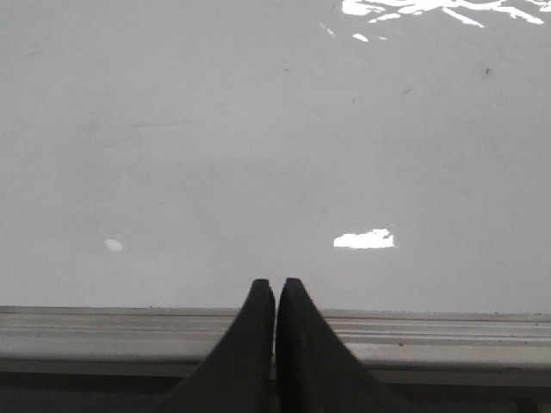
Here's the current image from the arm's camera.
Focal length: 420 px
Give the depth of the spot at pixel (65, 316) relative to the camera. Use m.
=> Approx. 0.164 m
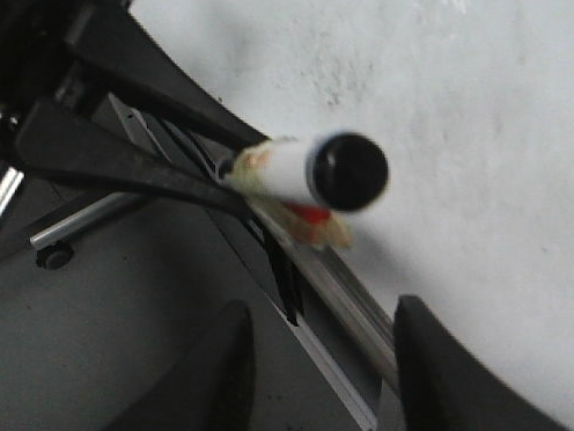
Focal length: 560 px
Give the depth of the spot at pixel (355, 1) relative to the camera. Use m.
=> Approx. 0.246 m
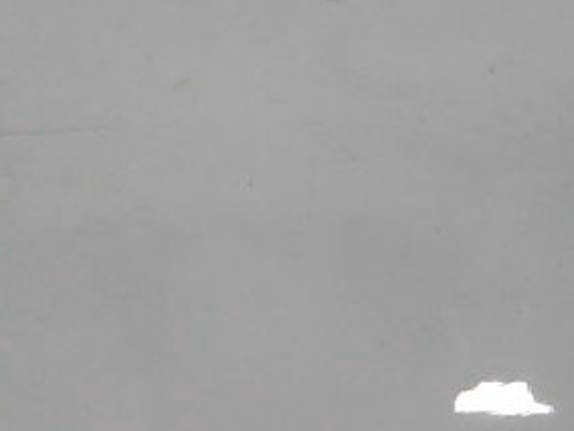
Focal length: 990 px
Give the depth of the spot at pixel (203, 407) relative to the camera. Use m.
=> Approx. 0.164 m
